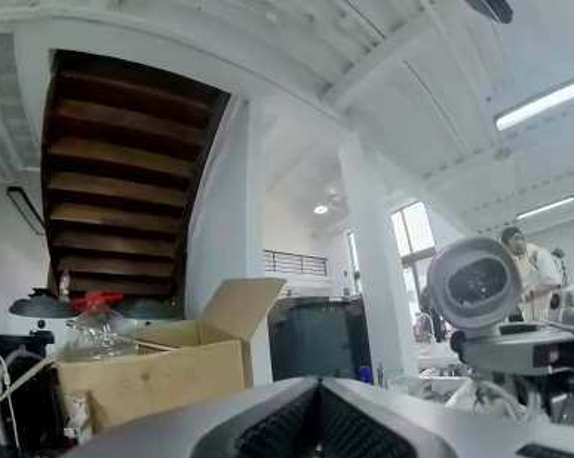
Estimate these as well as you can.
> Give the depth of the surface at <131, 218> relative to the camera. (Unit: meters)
around 1.862 meters
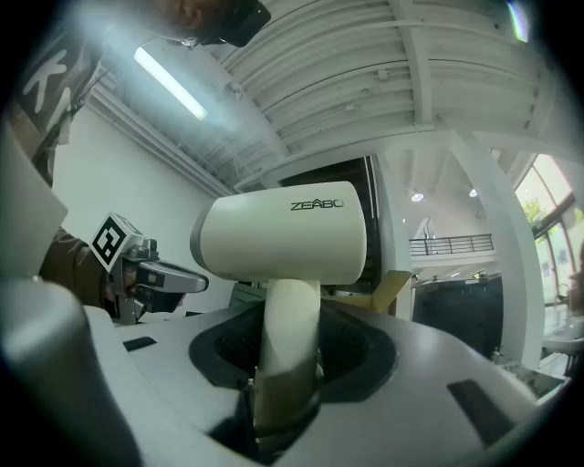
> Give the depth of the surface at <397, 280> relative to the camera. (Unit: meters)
around 0.660 meters
